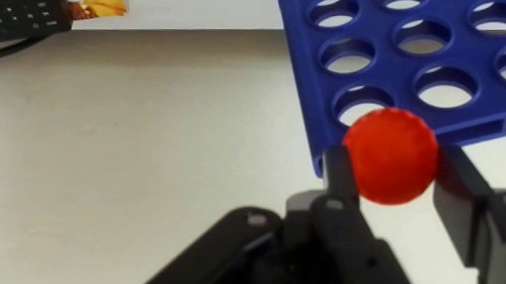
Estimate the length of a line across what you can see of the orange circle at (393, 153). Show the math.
True size ≈ 3.1 cm
Edges: (380, 108), (408, 202)
Size in the image = √((408 − 380)² + (202 − 108)²) = 98 px
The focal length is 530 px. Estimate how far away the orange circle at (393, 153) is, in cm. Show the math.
Distance = focal length × true size / size in the image = 530 × 3.1 / 98 = 16.8 cm
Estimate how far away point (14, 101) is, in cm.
42.6
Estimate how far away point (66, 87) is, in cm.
44.0
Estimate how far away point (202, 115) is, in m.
0.439
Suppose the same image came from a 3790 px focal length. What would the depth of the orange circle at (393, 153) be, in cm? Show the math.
Distance = focal length × true size / size in the image = 3790 × 3.1 / 98 = 119.9 cm
